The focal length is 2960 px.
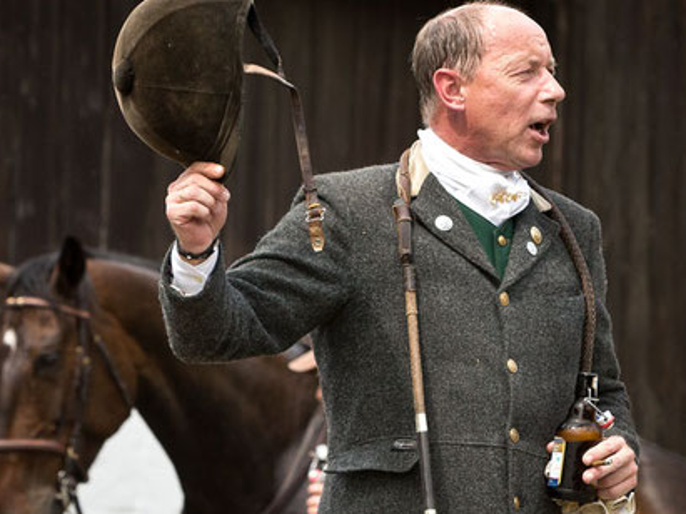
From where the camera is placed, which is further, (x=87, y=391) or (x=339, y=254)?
(x=87, y=391)

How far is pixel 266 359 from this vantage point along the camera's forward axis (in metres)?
9.04

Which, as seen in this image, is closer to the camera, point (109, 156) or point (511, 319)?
point (511, 319)

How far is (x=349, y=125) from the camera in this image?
14.6 m

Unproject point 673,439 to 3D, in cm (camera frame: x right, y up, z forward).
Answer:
(180, -99, 1608)

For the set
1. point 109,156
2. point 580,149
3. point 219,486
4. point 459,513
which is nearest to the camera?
point 459,513

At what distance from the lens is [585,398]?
510 cm

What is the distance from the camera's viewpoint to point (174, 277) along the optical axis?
4465mm

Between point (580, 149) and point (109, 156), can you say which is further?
point (580, 149)

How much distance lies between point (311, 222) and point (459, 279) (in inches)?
13.1

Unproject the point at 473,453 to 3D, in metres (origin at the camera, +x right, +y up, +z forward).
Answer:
(0.21, -0.32, 4.84)

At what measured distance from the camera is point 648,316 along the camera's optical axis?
16.1m

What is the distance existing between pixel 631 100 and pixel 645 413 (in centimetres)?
174

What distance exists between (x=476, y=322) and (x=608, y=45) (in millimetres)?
11221

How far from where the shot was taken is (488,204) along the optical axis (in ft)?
17.1

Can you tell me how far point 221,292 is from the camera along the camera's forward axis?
4436 millimetres

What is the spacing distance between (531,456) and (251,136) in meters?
9.14

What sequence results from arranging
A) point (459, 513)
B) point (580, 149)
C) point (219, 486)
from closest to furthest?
point (459, 513), point (219, 486), point (580, 149)

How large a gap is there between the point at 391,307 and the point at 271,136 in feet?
30.2

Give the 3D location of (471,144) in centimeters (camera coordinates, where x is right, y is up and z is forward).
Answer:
(23, 20, 521)

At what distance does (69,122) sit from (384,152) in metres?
2.33

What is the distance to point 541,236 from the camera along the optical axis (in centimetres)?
528

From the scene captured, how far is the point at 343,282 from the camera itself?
4922mm
